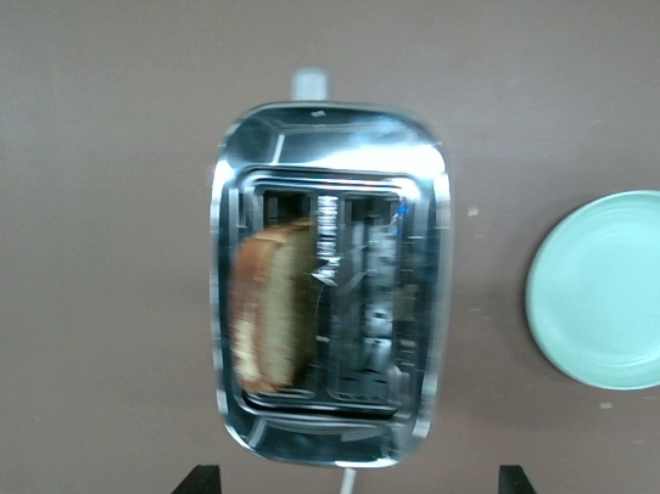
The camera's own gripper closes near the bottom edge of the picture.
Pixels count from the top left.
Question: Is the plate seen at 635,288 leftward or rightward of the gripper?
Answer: right

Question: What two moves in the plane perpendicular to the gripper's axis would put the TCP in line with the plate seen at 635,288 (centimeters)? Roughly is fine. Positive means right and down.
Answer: [26, -4]

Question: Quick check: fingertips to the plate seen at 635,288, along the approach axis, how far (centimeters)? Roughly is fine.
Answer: 31

